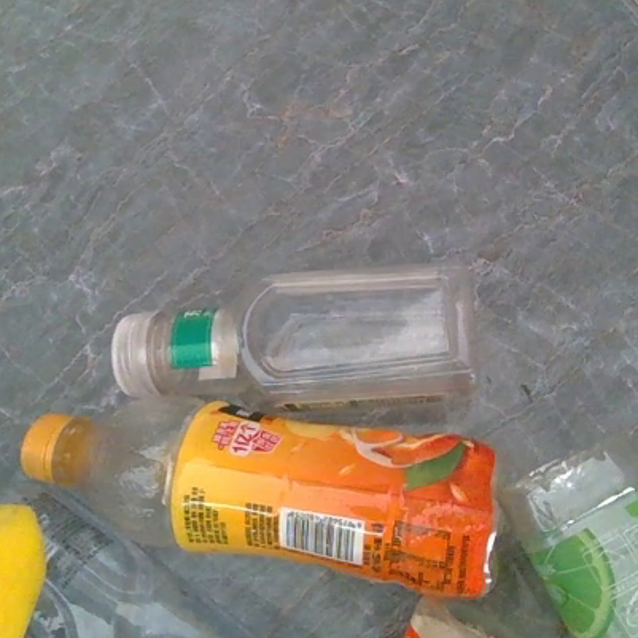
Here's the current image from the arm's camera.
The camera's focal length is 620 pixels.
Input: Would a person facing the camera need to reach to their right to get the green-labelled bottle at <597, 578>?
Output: no
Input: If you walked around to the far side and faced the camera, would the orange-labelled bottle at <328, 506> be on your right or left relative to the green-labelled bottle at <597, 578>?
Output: right
